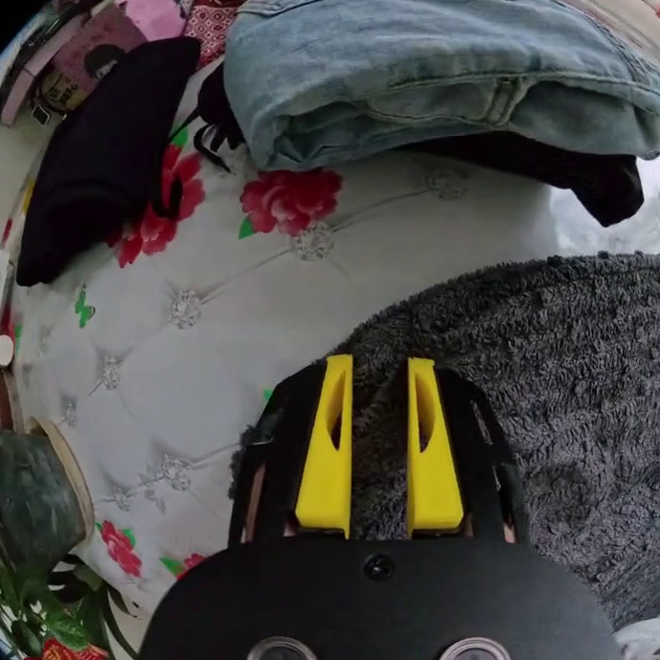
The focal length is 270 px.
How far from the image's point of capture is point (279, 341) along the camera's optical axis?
0.18m

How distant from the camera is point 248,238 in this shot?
7.82 inches

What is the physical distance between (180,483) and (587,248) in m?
0.41

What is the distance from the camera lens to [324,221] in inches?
7.50

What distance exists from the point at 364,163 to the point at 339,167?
0.02 m

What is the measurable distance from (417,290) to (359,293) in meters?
0.04

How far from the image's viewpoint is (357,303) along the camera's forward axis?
180mm

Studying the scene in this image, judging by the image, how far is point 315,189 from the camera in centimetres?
19.5

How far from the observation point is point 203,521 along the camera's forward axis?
182 mm

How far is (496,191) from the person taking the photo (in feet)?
0.57

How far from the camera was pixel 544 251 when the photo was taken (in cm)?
16.5

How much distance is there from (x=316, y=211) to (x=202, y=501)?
243mm

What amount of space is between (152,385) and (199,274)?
9.7 cm

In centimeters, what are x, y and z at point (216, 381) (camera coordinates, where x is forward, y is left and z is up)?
(19.0, 8.4, -3.6)

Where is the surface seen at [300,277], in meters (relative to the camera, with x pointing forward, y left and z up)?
(0.188, 0.021, 0.037)

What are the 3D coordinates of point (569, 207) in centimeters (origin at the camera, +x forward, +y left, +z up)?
(16.5, -20.6, 12.0)

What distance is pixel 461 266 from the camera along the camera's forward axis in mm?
173

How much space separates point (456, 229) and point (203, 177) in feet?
0.72
